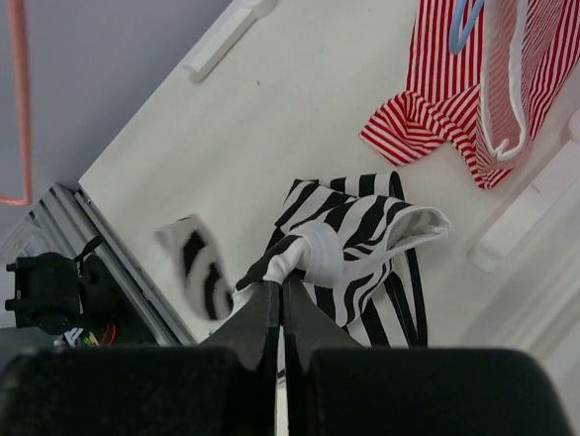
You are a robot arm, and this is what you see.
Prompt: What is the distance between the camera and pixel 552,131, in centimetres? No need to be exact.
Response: Around 42 centimetres.

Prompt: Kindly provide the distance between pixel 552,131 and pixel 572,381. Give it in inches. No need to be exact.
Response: Around 10 inches.

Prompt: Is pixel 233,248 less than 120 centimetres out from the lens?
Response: Yep.

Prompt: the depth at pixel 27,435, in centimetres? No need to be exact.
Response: Around 3 centimetres.

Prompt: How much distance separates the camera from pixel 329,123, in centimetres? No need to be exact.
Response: Around 54 centimetres.

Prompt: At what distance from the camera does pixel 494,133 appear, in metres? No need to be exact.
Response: Around 0.26 metres.

